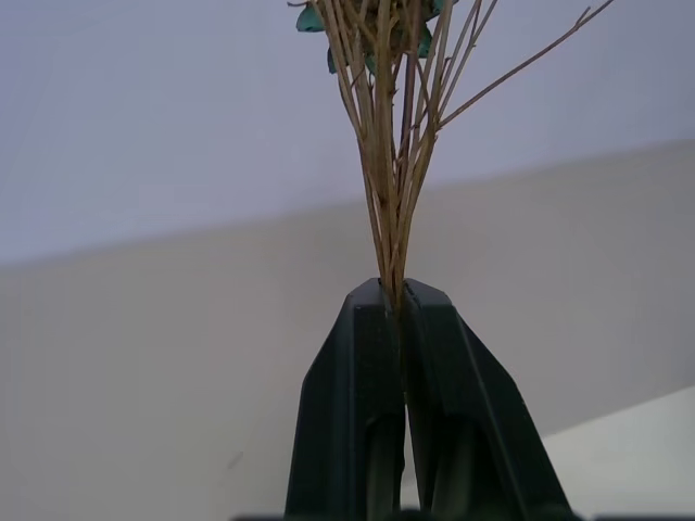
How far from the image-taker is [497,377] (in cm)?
6.7

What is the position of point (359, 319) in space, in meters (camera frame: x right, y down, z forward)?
(0.002, 0.010, 0.077)

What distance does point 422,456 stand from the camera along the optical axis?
0.228 feet

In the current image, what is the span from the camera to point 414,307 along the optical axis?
80mm

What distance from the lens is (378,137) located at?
90 mm

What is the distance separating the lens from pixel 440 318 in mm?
76

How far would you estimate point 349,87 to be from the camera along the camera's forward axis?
9.6cm

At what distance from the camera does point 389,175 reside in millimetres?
89

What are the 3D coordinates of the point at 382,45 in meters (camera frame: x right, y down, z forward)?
(0.007, -0.046, 0.089)

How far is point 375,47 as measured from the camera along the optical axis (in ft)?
0.297

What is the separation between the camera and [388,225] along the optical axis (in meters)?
0.090
